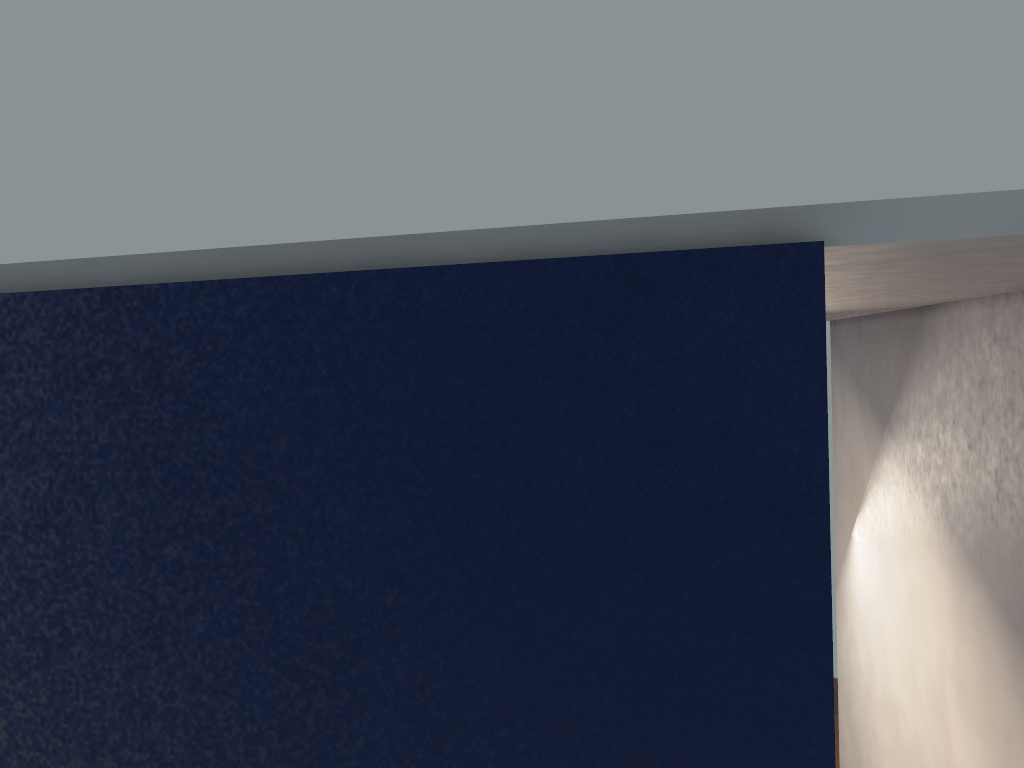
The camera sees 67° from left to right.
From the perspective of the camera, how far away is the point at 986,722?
2.327 m

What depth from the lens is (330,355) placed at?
975 millimetres

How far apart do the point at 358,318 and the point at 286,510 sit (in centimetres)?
26.7

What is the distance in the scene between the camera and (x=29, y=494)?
42.44 inches

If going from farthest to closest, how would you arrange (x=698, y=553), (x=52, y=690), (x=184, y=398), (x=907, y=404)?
1. (x=907, y=404)
2. (x=52, y=690)
3. (x=184, y=398)
4. (x=698, y=553)

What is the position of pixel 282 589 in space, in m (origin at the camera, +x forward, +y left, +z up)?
(1.004, 0.298, -0.267)

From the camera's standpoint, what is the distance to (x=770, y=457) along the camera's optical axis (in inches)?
34.27

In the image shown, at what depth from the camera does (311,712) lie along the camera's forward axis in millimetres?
1004

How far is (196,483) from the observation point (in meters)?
1.023

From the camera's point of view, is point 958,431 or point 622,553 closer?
point 622,553

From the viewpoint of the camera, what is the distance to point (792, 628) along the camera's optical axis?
0.875 meters

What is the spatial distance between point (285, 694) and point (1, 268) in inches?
29.41

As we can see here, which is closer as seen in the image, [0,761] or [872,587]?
[0,761]

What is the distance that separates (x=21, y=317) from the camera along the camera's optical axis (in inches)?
41.99

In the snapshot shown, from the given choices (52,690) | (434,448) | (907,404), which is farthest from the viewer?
(907,404)

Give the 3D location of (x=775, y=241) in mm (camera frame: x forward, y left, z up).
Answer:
(915, -312, 169)

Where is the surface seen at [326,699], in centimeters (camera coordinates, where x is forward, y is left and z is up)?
(99.9, 24.0, -40.8)

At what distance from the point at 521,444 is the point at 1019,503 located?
5.797 feet

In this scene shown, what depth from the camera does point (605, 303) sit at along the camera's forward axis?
90.0cm

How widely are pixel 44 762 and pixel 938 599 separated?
107.34 inches

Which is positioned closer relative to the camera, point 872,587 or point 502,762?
point 502,762

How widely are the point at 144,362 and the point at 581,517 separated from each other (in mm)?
613

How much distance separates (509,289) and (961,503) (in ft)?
7.157
